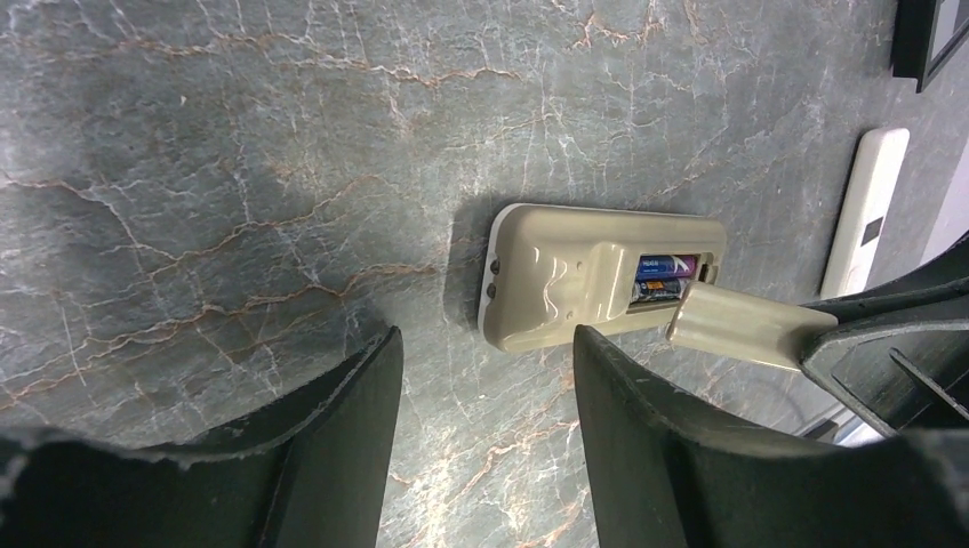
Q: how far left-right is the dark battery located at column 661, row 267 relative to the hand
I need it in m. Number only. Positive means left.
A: -0.069
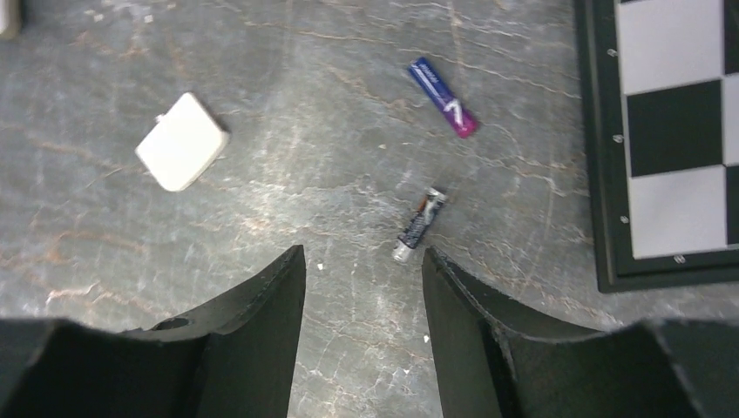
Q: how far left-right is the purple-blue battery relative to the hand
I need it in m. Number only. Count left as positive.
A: -0.046
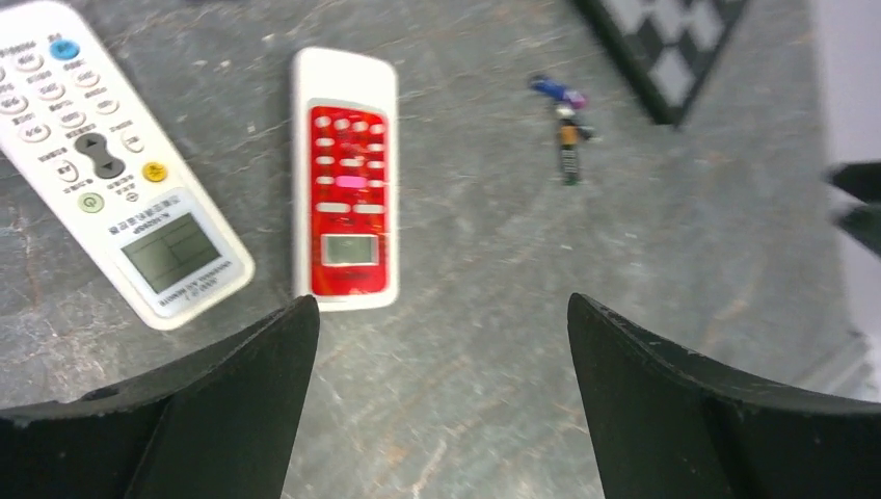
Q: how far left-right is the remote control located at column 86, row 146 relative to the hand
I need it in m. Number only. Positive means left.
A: 0.137
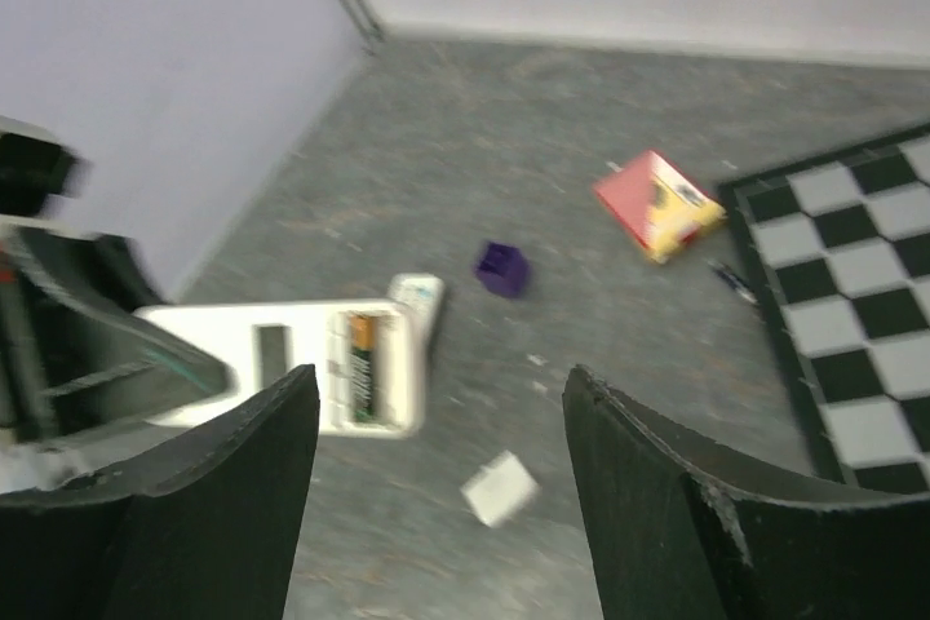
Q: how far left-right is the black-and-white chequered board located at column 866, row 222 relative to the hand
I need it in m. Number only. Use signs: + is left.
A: -0.288
